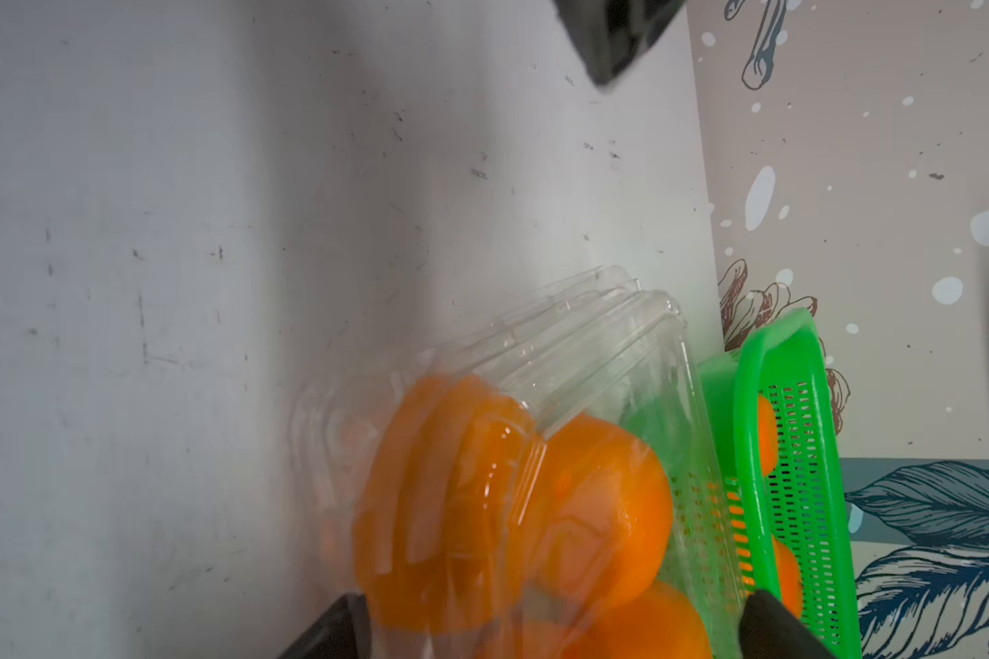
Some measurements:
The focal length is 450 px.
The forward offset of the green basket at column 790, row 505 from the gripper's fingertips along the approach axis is 28cm.
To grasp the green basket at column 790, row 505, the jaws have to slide right.
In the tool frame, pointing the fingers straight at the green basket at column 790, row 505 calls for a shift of 23cm right and 23cm down.
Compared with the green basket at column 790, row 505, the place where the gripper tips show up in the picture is lower.
